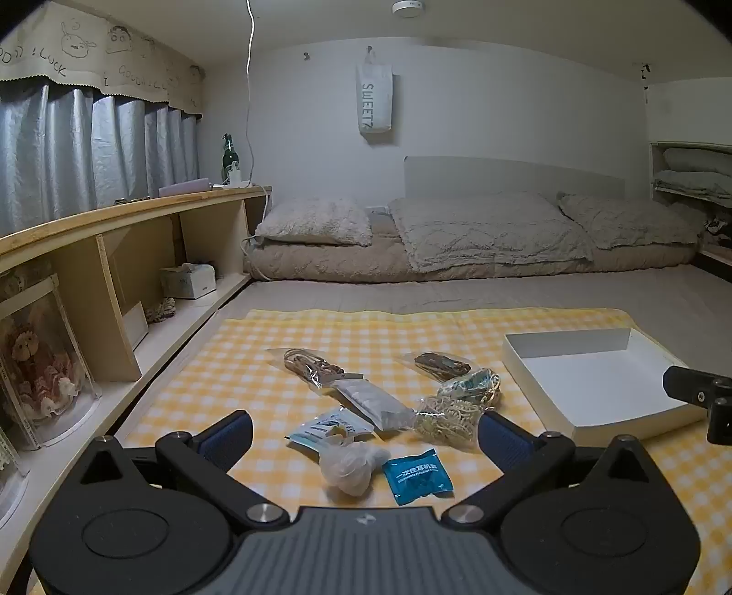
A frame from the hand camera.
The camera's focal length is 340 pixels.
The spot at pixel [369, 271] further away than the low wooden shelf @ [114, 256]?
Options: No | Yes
Yes
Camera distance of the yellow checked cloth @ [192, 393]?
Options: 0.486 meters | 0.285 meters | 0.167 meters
0.486 meters
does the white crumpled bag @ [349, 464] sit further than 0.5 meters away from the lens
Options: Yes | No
No
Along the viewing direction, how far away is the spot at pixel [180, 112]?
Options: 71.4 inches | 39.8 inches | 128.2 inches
39.8 inches
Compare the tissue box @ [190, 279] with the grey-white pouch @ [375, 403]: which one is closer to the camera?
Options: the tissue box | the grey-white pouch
the grey-white pouch
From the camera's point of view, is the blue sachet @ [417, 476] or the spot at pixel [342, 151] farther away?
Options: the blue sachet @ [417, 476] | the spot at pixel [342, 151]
the spot at pixel [342, 151]
